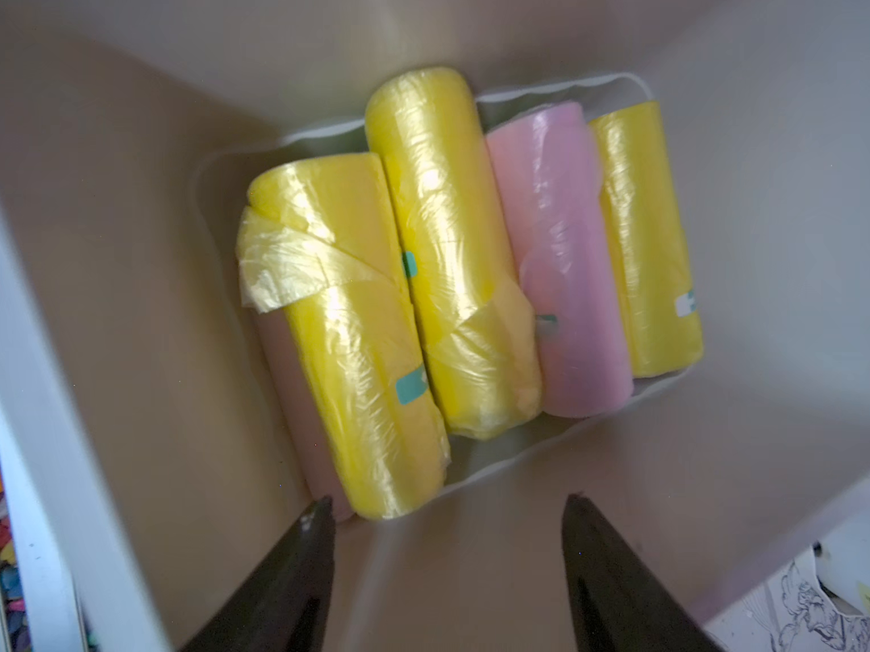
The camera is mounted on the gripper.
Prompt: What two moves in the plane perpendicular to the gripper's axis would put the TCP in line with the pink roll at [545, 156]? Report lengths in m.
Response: right: 0.039m, up: 0.068m

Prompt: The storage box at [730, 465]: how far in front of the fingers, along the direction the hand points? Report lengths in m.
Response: 0.066m

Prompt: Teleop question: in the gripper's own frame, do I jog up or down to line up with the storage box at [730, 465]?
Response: down

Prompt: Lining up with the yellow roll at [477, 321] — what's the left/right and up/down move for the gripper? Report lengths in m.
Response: right: 0.010m, up: 0.012m

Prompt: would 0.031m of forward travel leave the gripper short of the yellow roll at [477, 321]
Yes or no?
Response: yes

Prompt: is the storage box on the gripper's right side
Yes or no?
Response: yes

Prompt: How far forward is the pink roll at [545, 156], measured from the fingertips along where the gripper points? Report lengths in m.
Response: 0.112m

